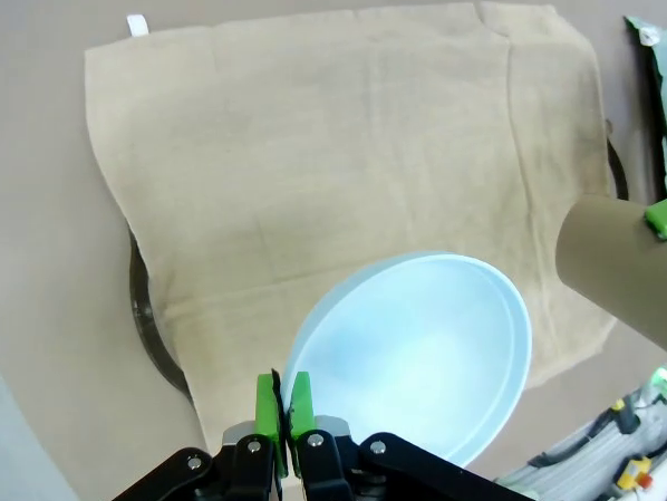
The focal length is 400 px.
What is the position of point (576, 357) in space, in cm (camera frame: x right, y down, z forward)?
(26.5, 11.5, 37.7)

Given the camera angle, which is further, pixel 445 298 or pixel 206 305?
pixel 206 305

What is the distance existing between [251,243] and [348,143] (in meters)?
0.095

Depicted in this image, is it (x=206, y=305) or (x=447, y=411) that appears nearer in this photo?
(x=447, y=411)

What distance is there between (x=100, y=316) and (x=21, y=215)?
9.6 cm

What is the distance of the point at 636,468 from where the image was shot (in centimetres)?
67.9

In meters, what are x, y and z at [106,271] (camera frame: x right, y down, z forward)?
(-0.159, 0.015, 0.254)

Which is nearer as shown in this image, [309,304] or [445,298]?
[445,298]

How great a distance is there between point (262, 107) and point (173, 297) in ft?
0.460

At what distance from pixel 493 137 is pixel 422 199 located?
0.081m

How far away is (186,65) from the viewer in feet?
0.787

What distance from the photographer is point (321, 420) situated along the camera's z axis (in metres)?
0.116

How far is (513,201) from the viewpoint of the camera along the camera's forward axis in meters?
0.310

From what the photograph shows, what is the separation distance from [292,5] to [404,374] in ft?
0.809

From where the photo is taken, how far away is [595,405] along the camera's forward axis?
1.345 feet

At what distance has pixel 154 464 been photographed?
0.290 m

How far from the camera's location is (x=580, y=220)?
217mm

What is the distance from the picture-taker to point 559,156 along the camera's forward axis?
1.031 ft

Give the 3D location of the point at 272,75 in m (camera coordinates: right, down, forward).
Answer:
(-0.040, -0.116, 0.250)

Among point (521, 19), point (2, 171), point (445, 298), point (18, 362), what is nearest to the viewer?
point (445, 298)

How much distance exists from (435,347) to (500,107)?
22.2 centimetres

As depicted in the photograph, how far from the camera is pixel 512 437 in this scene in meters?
0.379

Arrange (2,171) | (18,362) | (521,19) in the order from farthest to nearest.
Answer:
(521,19) → (18,362) → (2,171)
